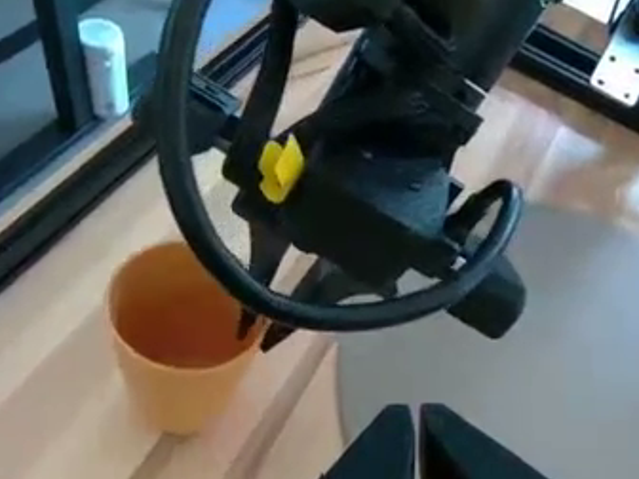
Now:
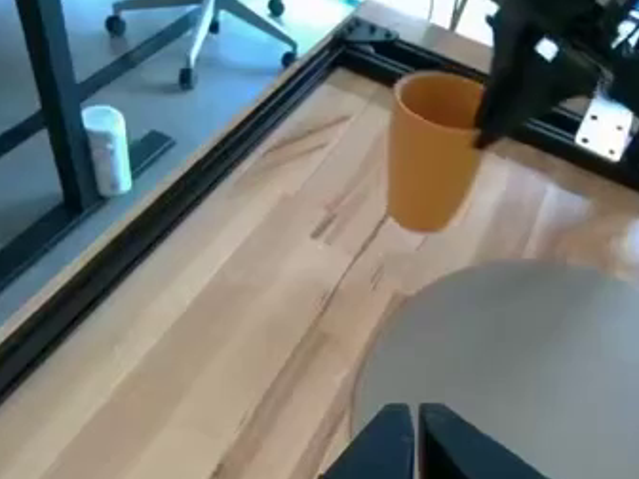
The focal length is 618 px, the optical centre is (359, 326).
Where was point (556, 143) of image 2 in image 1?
[570, 83]
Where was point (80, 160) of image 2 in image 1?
[76, 77]
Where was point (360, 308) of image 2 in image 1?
hidden
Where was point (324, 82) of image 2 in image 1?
hidden
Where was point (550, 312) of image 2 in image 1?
[548, 258]
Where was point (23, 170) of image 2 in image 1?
[20, 81]
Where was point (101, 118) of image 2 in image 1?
[99, 33]
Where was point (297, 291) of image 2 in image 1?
hidden
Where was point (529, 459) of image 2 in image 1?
[515, 403]
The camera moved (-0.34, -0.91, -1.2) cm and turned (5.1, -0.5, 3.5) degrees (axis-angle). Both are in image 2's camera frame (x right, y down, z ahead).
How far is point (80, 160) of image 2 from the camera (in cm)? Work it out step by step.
In image 1: (76, 77)
Lens distortion: small
With the camera's turn undone = (76, 77) rotated by (-5.1, 0.5, -3.5) degrees = (78, 156)
Shift in y = 156 - 160 = -4 px, too small to triangulate
Depth by eye ≈ 150.0 cm
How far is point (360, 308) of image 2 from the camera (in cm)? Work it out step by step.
In image 1: hidden, so can't triangulate
Depth by eye ≈ 49.5 cm
